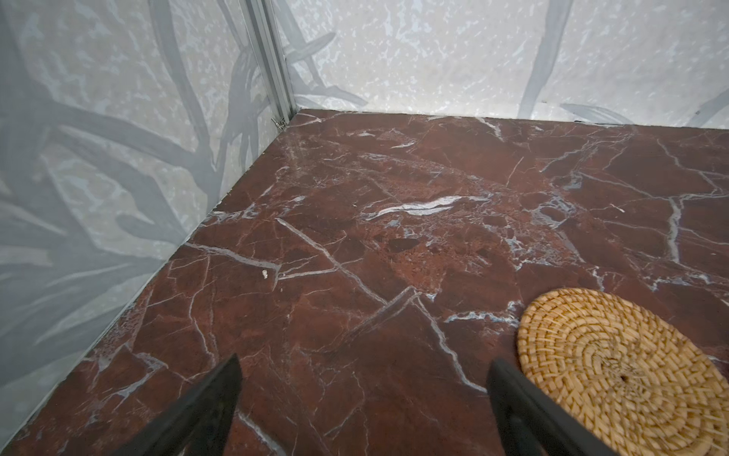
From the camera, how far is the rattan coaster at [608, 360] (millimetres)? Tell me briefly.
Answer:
I'd say 155 millimeters.
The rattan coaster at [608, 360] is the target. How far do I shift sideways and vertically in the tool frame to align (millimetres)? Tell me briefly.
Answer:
Move 151 millimeters to the right and 50 millimeters down.
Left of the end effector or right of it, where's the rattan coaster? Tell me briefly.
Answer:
Should be right.
